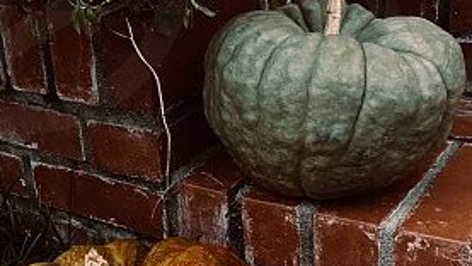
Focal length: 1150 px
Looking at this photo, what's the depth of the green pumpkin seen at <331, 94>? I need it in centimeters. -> 90.9cm.
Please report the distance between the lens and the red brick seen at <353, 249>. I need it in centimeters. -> 95.5cm.
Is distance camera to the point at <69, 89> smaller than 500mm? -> Nope.
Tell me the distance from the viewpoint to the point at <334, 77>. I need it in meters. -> 0.909m.
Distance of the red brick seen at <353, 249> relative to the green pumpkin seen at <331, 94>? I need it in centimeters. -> 13.6cm.
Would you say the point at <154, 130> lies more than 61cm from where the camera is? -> Yep.
